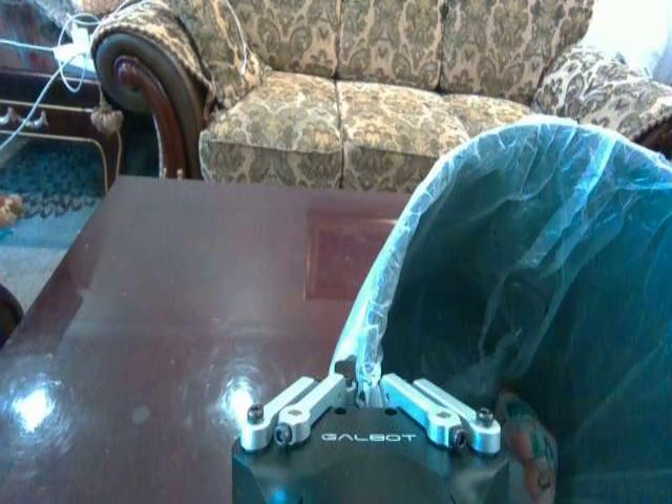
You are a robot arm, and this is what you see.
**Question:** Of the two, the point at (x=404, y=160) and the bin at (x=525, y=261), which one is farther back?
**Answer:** point at (x=404, y=160)

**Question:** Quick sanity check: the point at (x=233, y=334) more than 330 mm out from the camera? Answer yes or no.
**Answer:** Yes

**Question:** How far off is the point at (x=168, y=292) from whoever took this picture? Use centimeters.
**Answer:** 61.4

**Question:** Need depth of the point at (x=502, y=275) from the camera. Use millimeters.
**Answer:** 289

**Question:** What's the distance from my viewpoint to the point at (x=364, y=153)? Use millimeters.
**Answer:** 1251

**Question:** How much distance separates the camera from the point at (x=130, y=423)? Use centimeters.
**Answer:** 45.4

